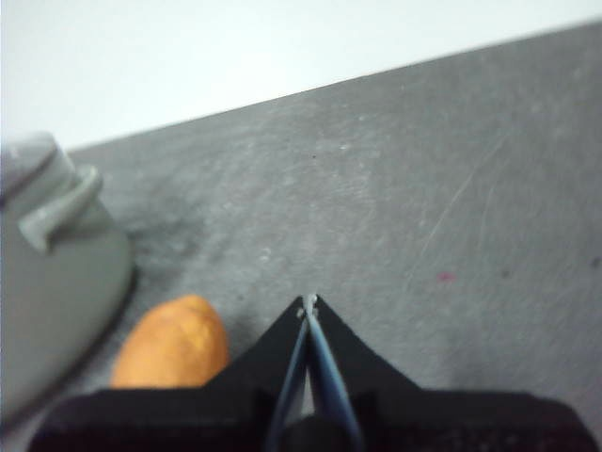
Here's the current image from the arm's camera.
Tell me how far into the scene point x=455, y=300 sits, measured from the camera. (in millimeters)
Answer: 273 mm
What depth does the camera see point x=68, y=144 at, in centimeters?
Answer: 91.4 cm
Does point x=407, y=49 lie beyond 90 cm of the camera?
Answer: no
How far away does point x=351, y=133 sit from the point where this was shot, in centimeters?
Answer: 54.2 cm
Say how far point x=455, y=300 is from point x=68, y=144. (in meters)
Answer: 0.911 m
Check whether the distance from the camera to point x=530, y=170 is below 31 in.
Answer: yes
